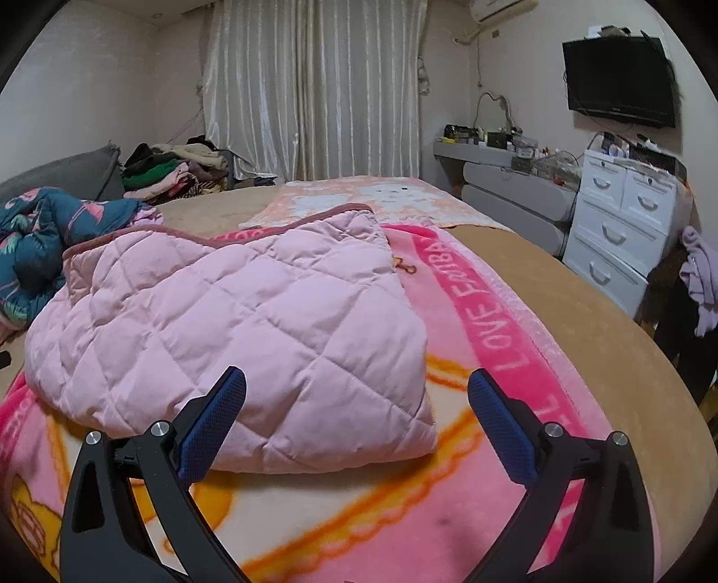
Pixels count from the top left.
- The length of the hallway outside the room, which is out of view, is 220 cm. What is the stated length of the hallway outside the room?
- The stated length of the hallway is 220 cm.
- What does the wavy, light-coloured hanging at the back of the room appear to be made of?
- Fabric with a slight sheen
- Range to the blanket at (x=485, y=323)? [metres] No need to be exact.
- 0.3 m
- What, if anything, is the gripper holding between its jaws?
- The gripper does not appear to be holding anything, as its jaws are open and apart.
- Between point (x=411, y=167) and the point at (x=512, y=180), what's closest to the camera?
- the point at (x=512, y=180)
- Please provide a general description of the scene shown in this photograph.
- The photograph shows a bedroom in which a pale pink quilted item lies folded on a colourful bed covering, with the two jaws of a gripper in the foreground. Closed curtains hang at the back of the room, and a pile of clothes or fabrics lies to the left of them. On the right are a white chest of drawers and a dark, wall-mounted screen.
